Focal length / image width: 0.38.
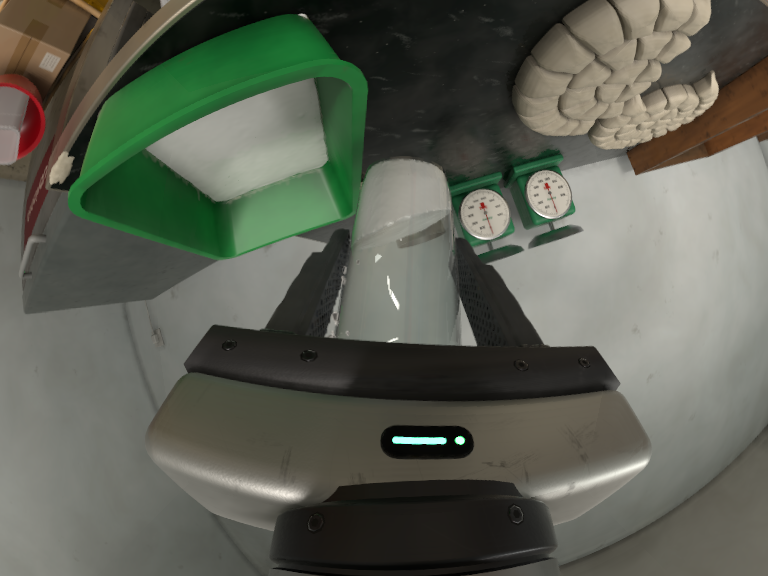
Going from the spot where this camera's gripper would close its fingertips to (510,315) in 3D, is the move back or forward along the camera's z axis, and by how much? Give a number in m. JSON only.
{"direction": "back", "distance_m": 0.092}

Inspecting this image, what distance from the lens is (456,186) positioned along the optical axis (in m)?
0.588

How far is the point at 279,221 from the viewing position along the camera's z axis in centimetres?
32.3

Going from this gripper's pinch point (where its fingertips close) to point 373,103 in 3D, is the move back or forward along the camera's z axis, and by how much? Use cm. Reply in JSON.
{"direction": "forward", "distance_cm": 3.0}

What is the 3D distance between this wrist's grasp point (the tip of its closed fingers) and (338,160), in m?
0.116

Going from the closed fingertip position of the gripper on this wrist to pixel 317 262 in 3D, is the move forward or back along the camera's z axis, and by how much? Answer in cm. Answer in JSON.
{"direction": "back", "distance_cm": 5.9}

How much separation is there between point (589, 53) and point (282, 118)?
0.285 m

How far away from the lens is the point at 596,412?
2.19 inches

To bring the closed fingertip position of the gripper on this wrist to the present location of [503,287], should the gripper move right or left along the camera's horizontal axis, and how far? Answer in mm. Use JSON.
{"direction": "right", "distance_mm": 48}

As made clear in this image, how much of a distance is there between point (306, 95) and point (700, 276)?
1371mm

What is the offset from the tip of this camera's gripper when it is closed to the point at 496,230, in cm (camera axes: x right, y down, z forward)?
(23.5, -9.8, 38.9)

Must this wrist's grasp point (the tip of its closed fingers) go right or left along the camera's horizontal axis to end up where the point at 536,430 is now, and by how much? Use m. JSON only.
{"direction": "right", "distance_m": 0.022}

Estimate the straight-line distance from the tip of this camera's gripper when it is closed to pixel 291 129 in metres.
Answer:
0.151

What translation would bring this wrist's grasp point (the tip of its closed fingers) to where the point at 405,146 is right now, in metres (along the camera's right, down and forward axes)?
(0.016, -0.158, 0.144)

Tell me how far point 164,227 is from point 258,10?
0.583 feet

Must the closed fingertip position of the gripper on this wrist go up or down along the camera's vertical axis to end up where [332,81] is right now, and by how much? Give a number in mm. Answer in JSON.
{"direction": "up", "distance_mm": 94}

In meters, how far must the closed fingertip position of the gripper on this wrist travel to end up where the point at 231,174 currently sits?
0.200

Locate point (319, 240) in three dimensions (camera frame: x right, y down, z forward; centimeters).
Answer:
(-16.4, -12.1, 71.6)

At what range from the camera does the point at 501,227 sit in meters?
0.592

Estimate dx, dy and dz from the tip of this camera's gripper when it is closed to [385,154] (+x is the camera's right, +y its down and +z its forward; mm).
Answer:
(-10, -149, 152)
